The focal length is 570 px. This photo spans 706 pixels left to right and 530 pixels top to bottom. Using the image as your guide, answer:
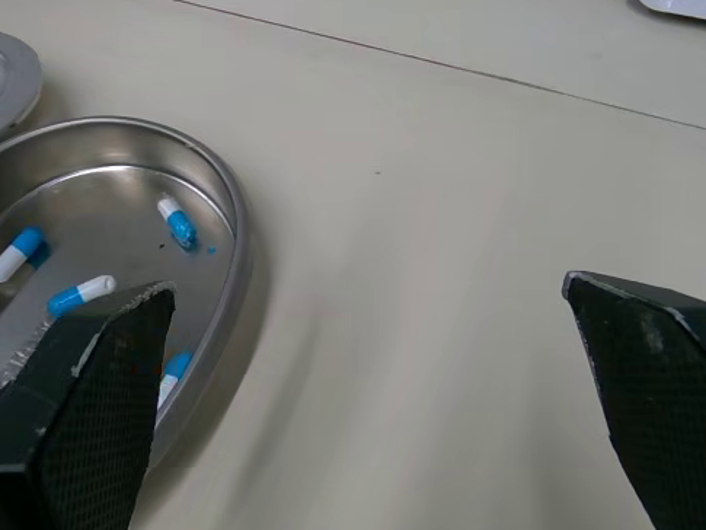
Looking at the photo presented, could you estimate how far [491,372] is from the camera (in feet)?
0.558

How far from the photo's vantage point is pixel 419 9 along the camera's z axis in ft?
0.985

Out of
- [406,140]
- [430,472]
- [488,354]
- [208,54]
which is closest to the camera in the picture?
[430,472]

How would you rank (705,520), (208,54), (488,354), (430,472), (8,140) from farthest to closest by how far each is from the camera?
(208,54)
(8,140)
(488,354)
(430,472)
(705,520)

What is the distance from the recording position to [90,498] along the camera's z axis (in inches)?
2.54

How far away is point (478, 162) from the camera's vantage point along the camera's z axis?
0.228 meters

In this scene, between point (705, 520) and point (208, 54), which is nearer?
point (705, 520)

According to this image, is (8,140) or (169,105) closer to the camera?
(8,140)

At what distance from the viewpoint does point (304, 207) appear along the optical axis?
0.679ft

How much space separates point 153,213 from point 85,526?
156mm

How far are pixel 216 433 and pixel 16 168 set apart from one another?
0.420 ft

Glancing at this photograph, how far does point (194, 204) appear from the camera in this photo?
0.201 m

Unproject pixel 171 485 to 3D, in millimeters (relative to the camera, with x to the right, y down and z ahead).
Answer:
(-47, 57, 144)

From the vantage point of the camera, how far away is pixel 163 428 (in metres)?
0.140

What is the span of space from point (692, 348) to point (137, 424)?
7.4 centimetres

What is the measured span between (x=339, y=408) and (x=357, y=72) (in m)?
0.166

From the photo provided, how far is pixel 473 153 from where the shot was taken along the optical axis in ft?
0.759

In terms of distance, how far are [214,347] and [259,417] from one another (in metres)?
0.023

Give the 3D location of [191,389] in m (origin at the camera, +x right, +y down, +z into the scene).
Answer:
(-0.043, 0.033, 0.147)

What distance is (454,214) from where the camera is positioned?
0.209 m

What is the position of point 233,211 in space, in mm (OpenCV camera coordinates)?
(-40, -18, 186)

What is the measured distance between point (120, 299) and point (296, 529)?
0.087 meters
